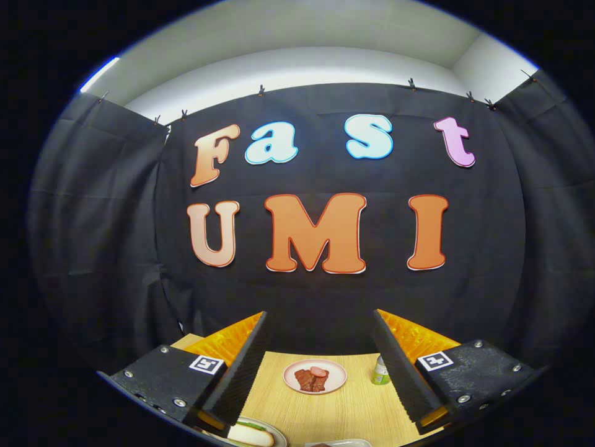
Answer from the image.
Prompt: How much more remote from the camera is the pink plate seen at (290, 379) than the small green-and-white bottle seen at (380, 370)?
Response: Approximately 0.088 m.

Prompt: Is the spot at pixel (214, 289) nearer than 0.39 m to the camera or not? Reply YES or NO.
Response: NO.

Prompt: How far does the spot at pixel (308, 170) lie from the point of view of this shot?
Response: The spot at pixel (308, 170) sits about 0.738 m away.

Prompt: What's the range from the camera to the spot at pixel (261, 278)?
Response: Maybe 0.755 m.

Prompt: How far off is the pink plate seen at (290, 379) from the spot at pixel (332, 153)?
Response: My estimate is 0.907 m.

Prompt: Please report the distance between the lens and the spot at pixel (332, 153).
Response: The depth is 0.721 m.

Prompt: How far does the camera sit from the spot at pixel (284, 122)?
Response: Around 0.800 m.

